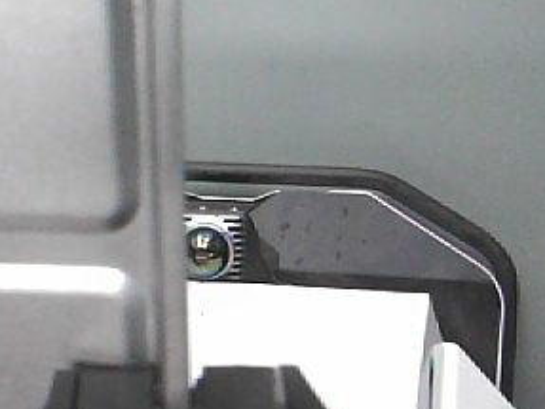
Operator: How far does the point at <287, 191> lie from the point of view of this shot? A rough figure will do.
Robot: 88 cm
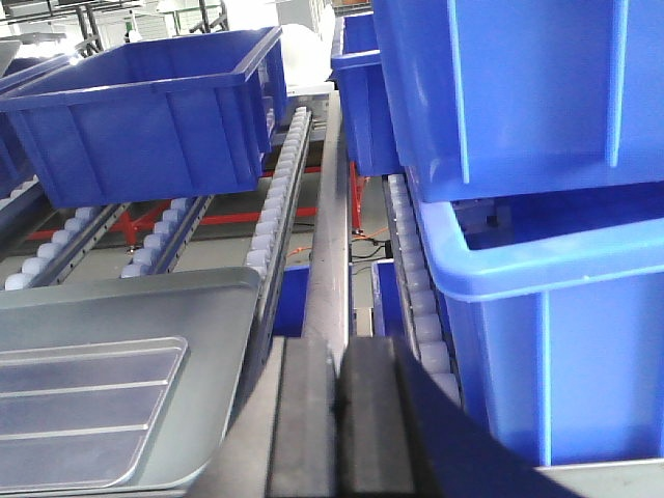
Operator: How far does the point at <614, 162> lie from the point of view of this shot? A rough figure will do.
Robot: 27 cm
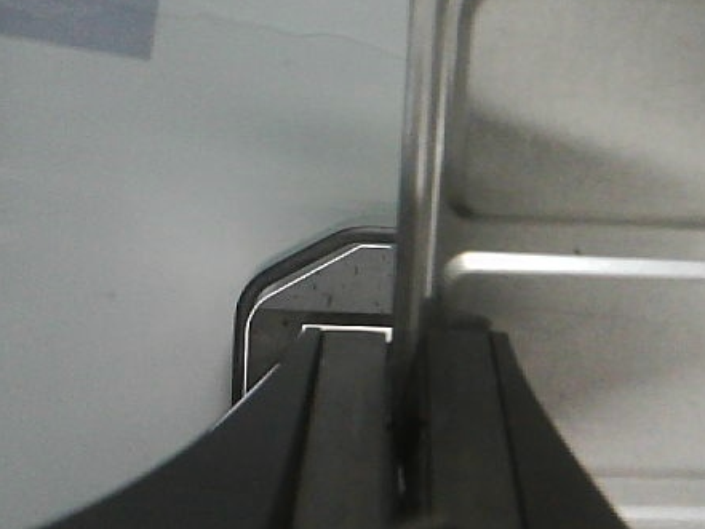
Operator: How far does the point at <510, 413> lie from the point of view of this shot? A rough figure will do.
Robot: 10 cm
